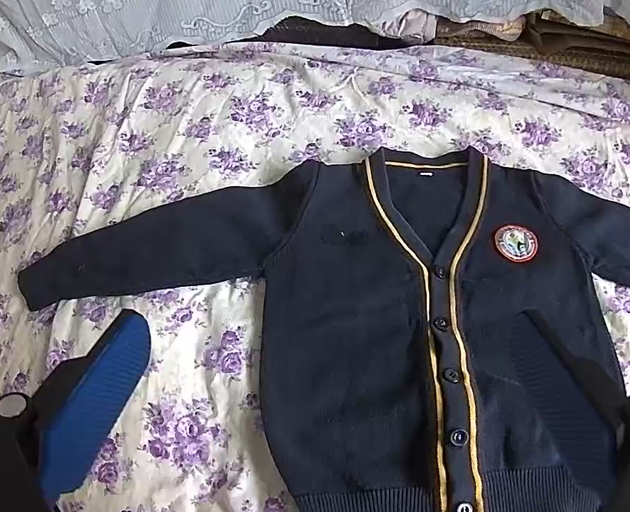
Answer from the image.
1. Where in the image can you see a flowered bedsheet? Answer 'not visible' if you can't see it.
x=191, y=168
2. Estimate the distance between the camera and point x=59, y=451.
Approx. 7.1 cm.
3. At which pixel can you see the small navy cardigan, and how far away, in cm? Answer 'not visible' if you can't see it.
x=369, y=365, 38.0 cm
4. Tell me how far into the scene point x=352, y=289 sits, measured from the camera.
Approx. 43.1 cm.
